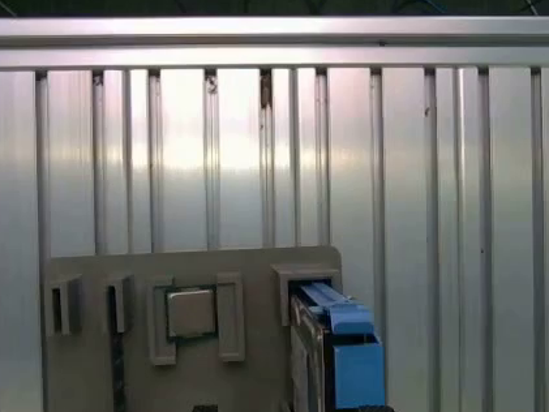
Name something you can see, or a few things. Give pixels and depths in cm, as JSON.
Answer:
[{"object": "small chip", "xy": [192, 314], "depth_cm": 34.9}]

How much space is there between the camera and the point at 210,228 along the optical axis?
0.372 meters

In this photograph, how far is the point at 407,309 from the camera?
1.240 feet

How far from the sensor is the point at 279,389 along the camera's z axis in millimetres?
360

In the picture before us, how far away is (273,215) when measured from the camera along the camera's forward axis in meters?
0.376

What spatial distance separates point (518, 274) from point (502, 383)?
0.082 metres

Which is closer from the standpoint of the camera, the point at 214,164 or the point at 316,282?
the point at 316,282

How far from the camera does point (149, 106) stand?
37.2 cm

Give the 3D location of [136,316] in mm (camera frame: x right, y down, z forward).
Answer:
(-96, 76, 353)

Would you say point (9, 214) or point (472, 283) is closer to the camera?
point (9, 214)

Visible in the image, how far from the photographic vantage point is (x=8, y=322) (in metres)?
0.356

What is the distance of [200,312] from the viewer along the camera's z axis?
350mm

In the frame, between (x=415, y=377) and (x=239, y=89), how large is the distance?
24.5 cm

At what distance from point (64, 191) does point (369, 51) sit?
9.49 inches

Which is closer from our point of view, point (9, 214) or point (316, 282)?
point (316, 282)

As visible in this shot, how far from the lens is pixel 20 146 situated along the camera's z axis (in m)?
0.362

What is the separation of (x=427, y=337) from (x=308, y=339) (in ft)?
0.542

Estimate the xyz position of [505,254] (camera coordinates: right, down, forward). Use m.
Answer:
(0.170, 0.036, 0.385)
